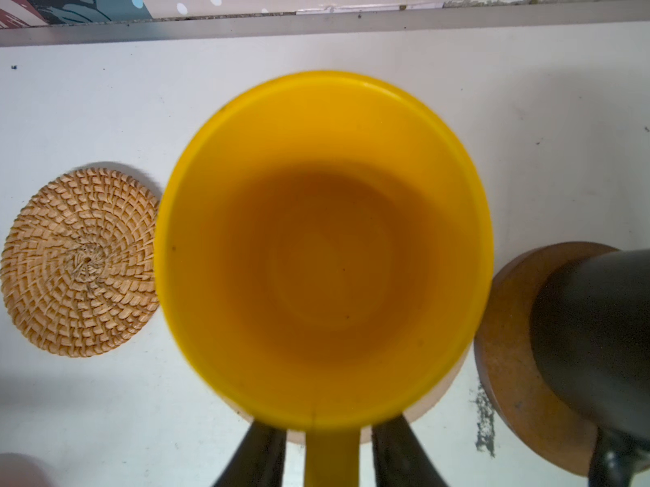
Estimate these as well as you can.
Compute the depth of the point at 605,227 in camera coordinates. 15.7 cm
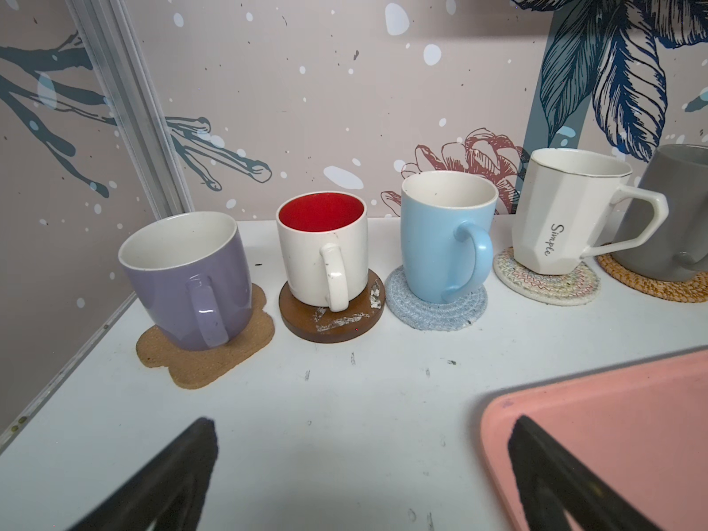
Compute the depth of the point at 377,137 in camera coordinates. 44.6 cm
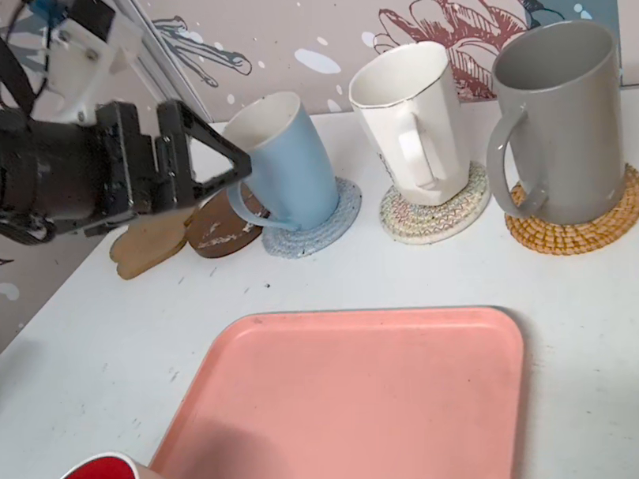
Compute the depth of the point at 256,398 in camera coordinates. 42.1 cm
